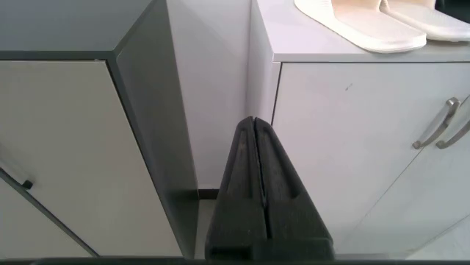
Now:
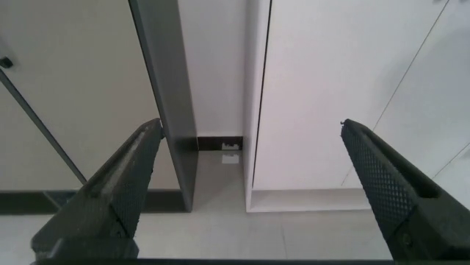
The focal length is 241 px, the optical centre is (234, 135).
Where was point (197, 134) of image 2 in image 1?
[198, 186]
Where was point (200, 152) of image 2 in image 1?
[201, 201]
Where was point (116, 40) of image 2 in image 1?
[133, 161]
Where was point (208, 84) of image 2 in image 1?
[211, 145]
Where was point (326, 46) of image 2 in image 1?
[331, 157]
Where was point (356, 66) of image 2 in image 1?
[357, 170]
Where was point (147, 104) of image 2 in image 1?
[157, 202]
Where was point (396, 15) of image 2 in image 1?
[397, 138]
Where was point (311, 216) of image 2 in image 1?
out of view
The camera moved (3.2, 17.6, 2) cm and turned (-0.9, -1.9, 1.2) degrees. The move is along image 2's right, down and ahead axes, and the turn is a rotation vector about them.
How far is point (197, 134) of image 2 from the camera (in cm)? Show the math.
In image 1: (198, 186)
Lens distortion: small
Corrected for the turn = (198, 186) rotated by (0.9, 1.9, -1.2) degrees = (207, 182)
Parallax in y = 182 - 134 = 48 px
Pixels from centre = 182 - 135 = 47 px
Depth = (focal length · move down - pixels from centre · move ahead) / parallax = (241 · 17.6 - 47 · 2) / 48 = (4241.6 - 94) / 48 = 4147.6 / 48 = 86.4 cm
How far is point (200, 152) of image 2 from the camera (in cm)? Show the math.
In image 1: (201, 201)
Lens distortion: small
Corrected for the turn = (201, 201) rotated by (0.9, 1.9, -1.2) degrees = (211, 197)
Parallax in y = 197 - 152 = 45 px
Pixels from centre = 197 - 135 = 62 px
Depth = (focal length · move down - pixels from centre · move ahead) / parallax = (241 · 17.6 - 62 · 2) / 45 = (4241.6 - 124) / 45 = 4117.6 / 45 = 91.5 cm
